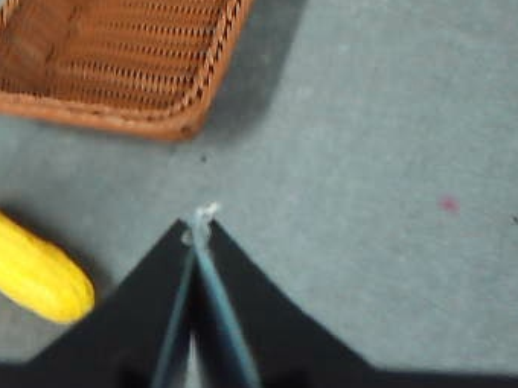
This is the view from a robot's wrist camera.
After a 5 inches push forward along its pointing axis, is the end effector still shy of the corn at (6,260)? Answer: Yes.
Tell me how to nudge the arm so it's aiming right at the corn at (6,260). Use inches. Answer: Left 4.6 inches and down 6.5 inches.
